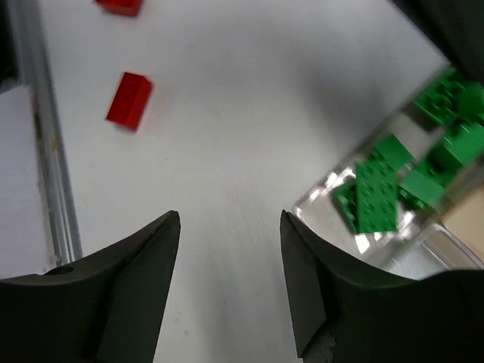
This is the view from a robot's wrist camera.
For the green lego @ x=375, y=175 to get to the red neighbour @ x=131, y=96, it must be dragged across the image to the left.
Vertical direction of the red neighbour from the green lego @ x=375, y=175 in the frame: up
